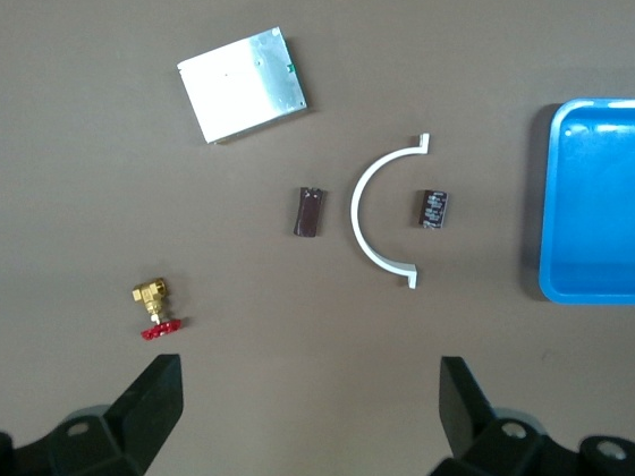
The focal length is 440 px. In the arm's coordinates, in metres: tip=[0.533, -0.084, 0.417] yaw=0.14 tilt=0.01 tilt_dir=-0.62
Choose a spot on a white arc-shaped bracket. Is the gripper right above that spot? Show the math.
White arc-shaped bracket: at (404, 269)
Spot straight below the gripper: (327, 230)
Gap right in the picture ~ 0.098 m
Gap up in the picture ~ -0.050 m
Picture right, in the arm's axes = (cos(yaw), sin(yaw)) = (cos(0.14), sin(0.14)) = (0.990, 0.140)
Picture up, in the arm's axes = (-sin(yaw), cos(yaw)) = (-0.140, 0.990)
Move = gap right * picture right + gap up * picture up = 0.098 * (0.990, 0.140) + (-0.050) * (-0.140, 0.990) = (0.104, -0.036) m
Goal = tip + move = (0.533, -0.084) + (0.104, -0.036) = (0.637, -0.120) m
Length of the move = sqrt(0.104**2 + (-0.036)**2) = 0.110 m
Lined up (within 0.02 m)? 0.110 >= 0.02, so no
